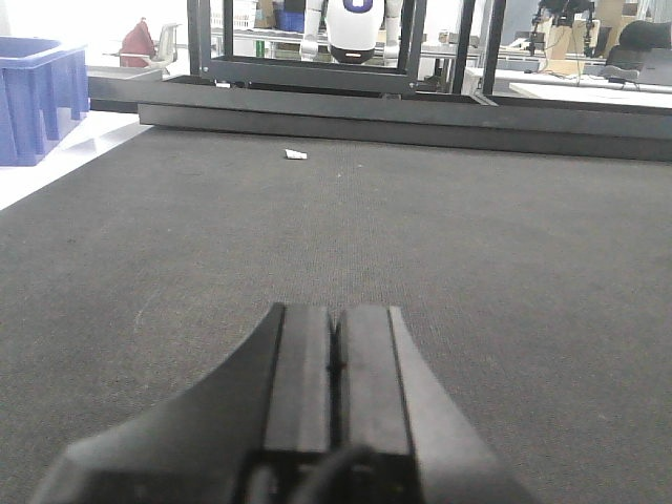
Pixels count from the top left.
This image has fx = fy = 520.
Input: Give a pixel on a blue crate, and its distance along the optical axis in inches. It may not be in the frame, in which case answer 'absent'.
Output: 37,95, 31 inches
Input: How far does the camera sit from the spot at pixel 317,393? Round it.
Output: 3 inches
Input: Kindly provide the distance between the spot at pixel 281,148 and the spot at pixel 519,460. Round it.
Output: 26 inches
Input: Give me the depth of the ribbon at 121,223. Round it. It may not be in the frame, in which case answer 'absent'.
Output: absent
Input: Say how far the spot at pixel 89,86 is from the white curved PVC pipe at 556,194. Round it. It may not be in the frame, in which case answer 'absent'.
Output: absent
